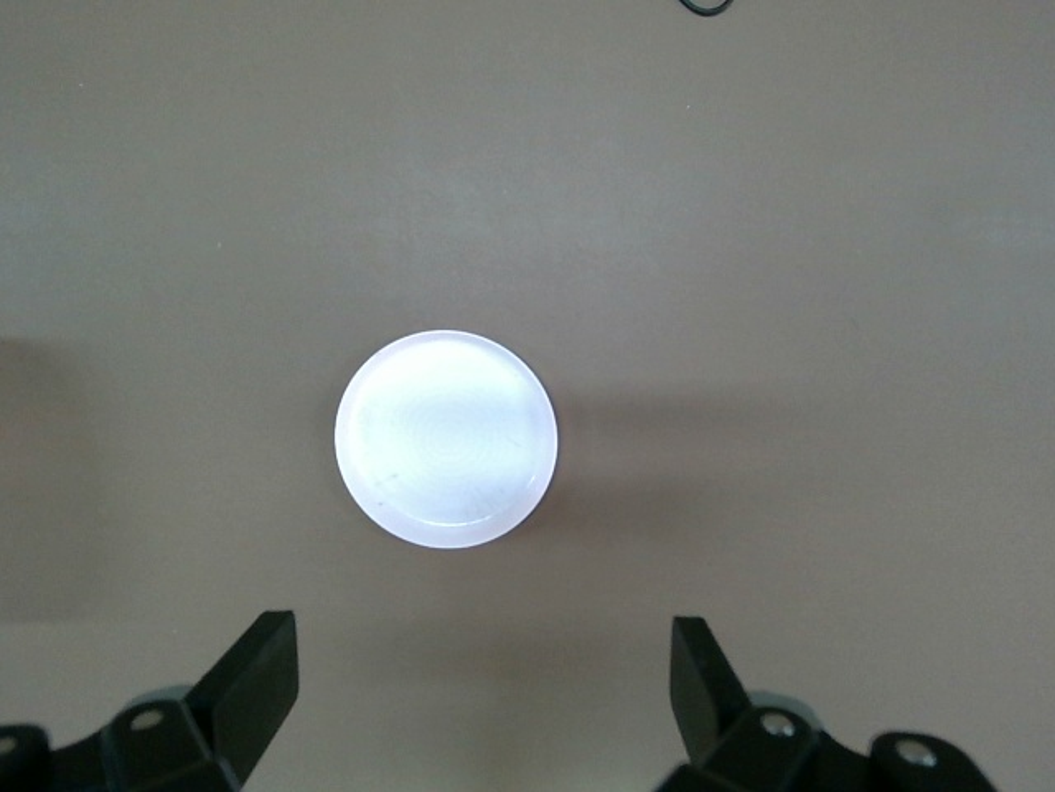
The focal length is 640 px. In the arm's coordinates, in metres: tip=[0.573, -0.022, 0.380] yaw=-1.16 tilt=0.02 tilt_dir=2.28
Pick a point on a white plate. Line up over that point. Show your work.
White plate: at (445, 436)
Where the gripper would land: (523, 415)
Error right in the picture ≈ -0.067 m
Error up in the picture ≈ -0.018 m
Picture right, in the arm's axes = (cos(yaw), sin(yaw)) = (cos(-1.16), sin(-1.16)) = (0.399, -0.917)
Picture up, in the arm's axes = (-sin(yaw), cos(yaw)) = (0.917, 0.399)
Move = error right × picture right + error up × picture up = -0.067 × (0.399, -0.917) + (-0.018) × (0.917, 0.399) = (-0.043, 0.054) m
Target = tip + move = (0.573, -0.022) + (-0.043, 0.054) = (0.530, 0.032) m
Distance to move = √((-0.043)² + 0.054²) = 0.069 m
Lined up before the move (within 0.02 m)? 0.069 ≥ 0.02, so no
